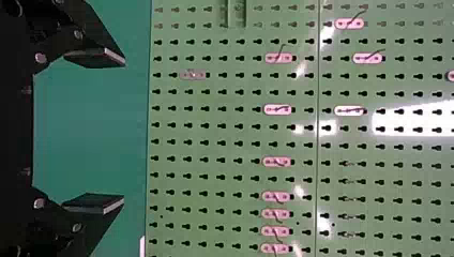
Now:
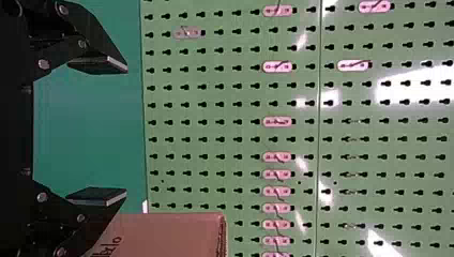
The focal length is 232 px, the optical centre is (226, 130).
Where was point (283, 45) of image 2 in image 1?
[283, 89]
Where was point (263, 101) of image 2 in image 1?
[264, 141]
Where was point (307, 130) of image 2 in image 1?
[306, 170]
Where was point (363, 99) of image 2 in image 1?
[359, 142]
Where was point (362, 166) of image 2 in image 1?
[359, 208]
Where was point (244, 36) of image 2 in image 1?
[247, 80]
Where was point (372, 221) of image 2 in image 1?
out of view
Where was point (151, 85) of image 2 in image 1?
[156, 121]
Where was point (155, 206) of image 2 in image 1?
[153, 242]
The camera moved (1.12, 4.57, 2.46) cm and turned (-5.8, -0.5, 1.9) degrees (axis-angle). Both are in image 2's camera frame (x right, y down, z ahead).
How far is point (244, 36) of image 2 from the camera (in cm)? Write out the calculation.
Same point in image 1: (247, 80)
Lens distortion: small
With the camera's turn undone = (247, 80) rotated by (5.8, 0.5, -1.9) degrees = (248, 54)
Shift in y = 54 - 36 = 18 px
Pixels from centre = 54 - 130 = -76 px
Depth = (focal length * move down - pixels from centre * move ahead) / shift = (232 * 4.57 - (-76) * 2.46) / 18 = (1060.24 - (-186.96)) / 18 = 1247.2 / 18 = 69.3 cm
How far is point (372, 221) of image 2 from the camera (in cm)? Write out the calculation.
Same point in image 1: out of view, so can't triangulate
Estimated depth ≈ 74.1 cm
